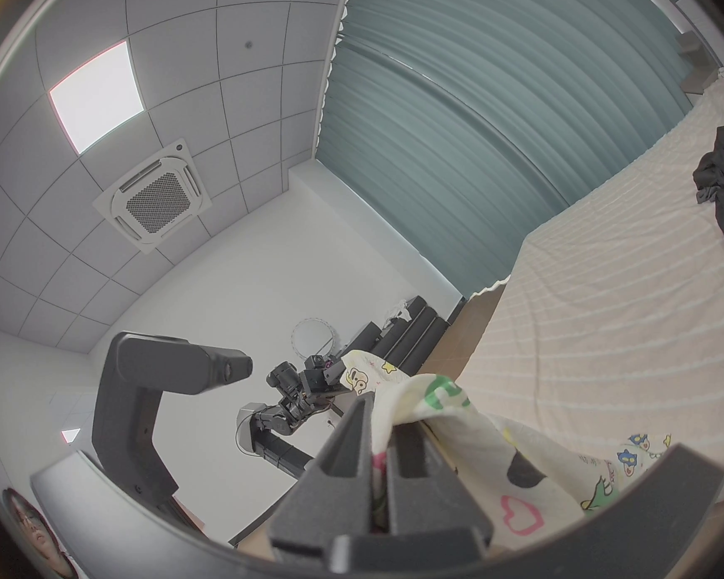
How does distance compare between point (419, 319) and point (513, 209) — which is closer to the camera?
point (513, 209)

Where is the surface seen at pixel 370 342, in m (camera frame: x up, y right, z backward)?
(-0.560, 0.088, -2.229)

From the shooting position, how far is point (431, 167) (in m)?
1.814

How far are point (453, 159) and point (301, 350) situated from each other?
97.75 inches

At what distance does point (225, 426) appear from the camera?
1947 mm

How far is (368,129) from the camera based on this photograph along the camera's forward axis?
1949 mm

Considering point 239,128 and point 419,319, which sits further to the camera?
point 419,319

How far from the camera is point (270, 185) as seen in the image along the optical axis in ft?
8.671

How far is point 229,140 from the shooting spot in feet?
5.385

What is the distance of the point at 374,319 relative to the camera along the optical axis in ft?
8.734

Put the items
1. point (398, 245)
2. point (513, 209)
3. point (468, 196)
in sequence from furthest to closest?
point (398, 245) → point (468, 196) → point (513, 209)

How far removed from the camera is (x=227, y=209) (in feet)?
7.692

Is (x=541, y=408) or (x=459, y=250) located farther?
(x=459, y=250)

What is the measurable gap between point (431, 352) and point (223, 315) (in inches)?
96.80

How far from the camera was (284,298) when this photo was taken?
2517mm

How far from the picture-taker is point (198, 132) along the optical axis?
1.318 m

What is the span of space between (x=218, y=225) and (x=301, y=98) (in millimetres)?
1828

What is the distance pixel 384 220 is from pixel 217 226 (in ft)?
7.250

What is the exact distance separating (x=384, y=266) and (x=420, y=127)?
159.2cm

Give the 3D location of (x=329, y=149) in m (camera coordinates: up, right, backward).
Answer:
(1.876, -0.452, -2.556)

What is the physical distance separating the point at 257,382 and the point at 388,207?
256.9cm

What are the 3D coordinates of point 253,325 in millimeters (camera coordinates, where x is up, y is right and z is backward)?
(-423, -1255, -2340)

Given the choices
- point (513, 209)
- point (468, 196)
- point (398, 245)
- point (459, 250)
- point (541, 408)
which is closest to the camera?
point (541, 408)
